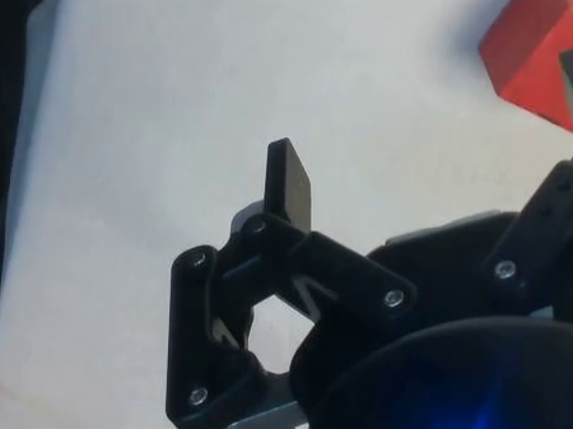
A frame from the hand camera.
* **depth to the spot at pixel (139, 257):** 19 in.
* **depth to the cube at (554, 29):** 13 in.
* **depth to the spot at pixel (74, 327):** 20 in.
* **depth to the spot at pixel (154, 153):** 17 in.
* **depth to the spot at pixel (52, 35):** 15 in.
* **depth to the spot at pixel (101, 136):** 16 in.
